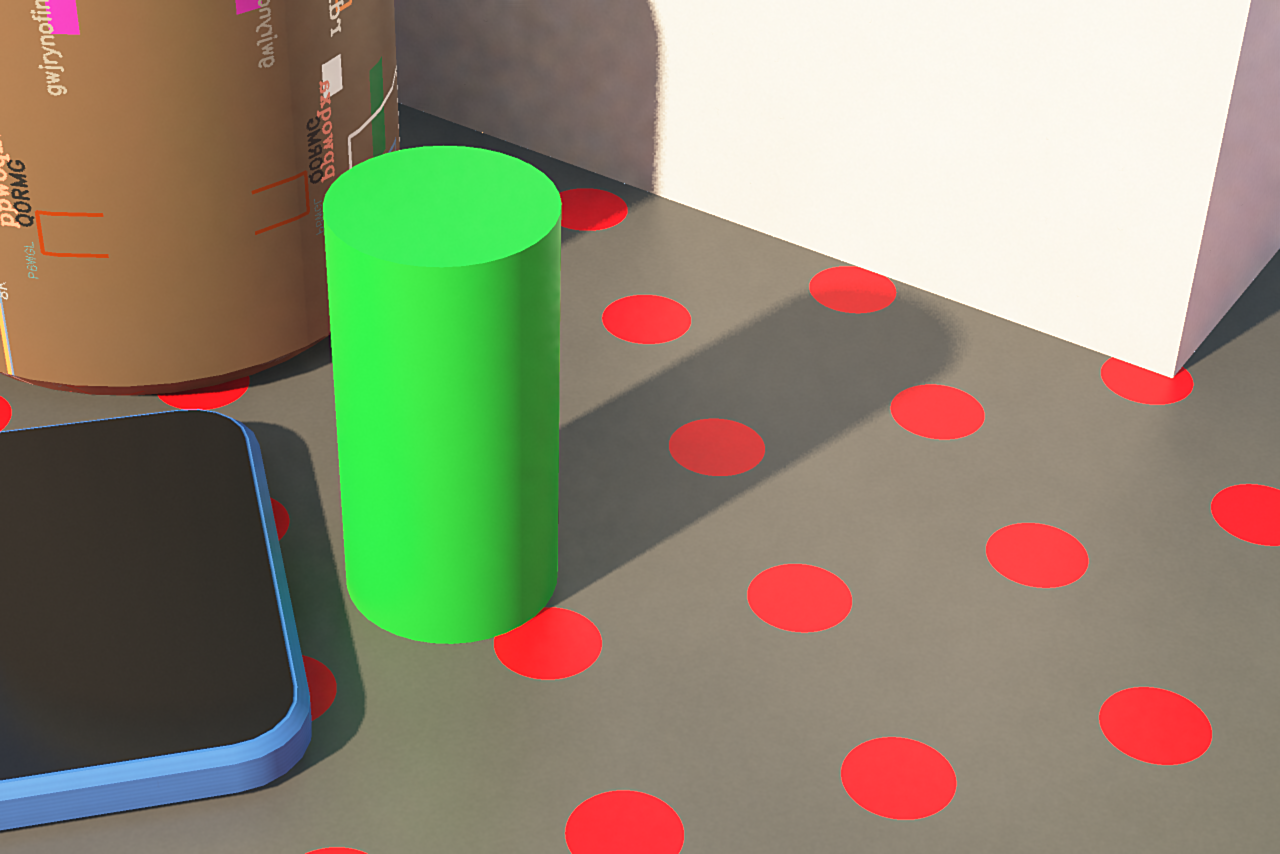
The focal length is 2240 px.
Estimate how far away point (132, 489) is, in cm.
32.5
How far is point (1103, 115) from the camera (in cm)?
35.3
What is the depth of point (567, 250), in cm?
39.7
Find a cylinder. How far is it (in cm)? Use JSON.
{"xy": [446, 388], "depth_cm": 28.7}
